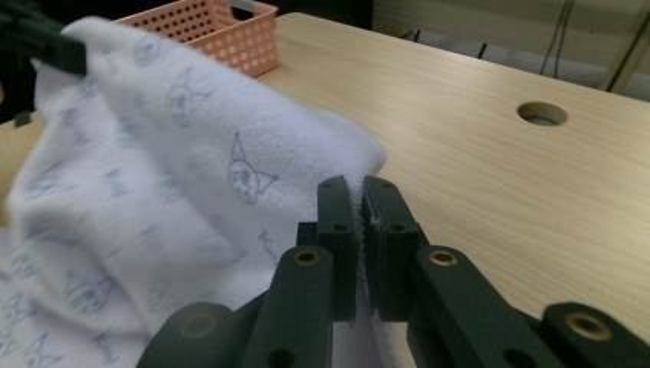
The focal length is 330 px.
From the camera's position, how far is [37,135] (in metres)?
0.451

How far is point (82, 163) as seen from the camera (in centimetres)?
20.8

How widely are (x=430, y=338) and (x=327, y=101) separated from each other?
1.274ft

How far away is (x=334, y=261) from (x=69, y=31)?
0.828 ft

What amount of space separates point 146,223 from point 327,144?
10.9 centimetres

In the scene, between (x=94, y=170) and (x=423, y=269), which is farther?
(x=94, y=170)

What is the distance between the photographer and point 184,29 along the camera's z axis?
23.14 inches

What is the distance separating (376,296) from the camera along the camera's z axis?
8.2 cm

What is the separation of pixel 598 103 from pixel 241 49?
0.441 m

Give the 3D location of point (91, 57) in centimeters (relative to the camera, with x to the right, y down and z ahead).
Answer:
(-15.4, -8.3, 21.9)

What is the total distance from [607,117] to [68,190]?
0.483m

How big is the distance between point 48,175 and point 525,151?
39.0cm

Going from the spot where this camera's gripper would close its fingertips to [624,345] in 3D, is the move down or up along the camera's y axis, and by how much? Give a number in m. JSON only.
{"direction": "down", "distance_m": 0.017}

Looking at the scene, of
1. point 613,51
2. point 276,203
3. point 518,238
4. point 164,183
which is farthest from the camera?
point 613,51

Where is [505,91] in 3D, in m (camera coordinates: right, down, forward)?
(0.221, -0.113, 0.405)

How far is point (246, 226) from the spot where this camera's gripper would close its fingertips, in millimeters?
73

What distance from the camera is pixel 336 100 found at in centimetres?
43.1

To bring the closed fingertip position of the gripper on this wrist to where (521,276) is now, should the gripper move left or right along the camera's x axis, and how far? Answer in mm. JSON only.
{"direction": "right", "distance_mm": 129}

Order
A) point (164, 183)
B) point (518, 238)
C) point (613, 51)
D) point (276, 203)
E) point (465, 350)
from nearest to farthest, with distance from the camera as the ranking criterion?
point (465, 350), point (276, 203), point (164, 183), point (518, 238), point (613, 51)

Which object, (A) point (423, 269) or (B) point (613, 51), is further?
(B) point (613, 51)

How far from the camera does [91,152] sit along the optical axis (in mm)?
210

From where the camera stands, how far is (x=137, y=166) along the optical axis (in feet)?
0.647

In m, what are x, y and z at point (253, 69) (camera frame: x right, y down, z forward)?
(-0.105, -0.169, 0.494)

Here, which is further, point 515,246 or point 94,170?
point 515,246

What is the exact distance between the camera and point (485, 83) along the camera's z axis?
423 millimetres

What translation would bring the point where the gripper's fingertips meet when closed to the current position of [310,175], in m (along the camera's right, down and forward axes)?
(-0.015, -0.010, 0.029)

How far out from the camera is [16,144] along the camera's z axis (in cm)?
44.0
